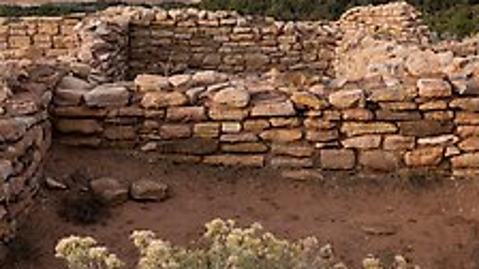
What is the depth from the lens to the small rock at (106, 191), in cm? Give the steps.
Edge pixels: (89, 186), (128, 193)
Physical size across the view ≈ 29.6 cm
Apparent size = √((128 - 89)² + (193 - 186)²) = 40 px
Focal length ≈ 760 px
Depth = focal length × physical size / apparent size = 760 × 29.6 / 40 = 562.4 cm
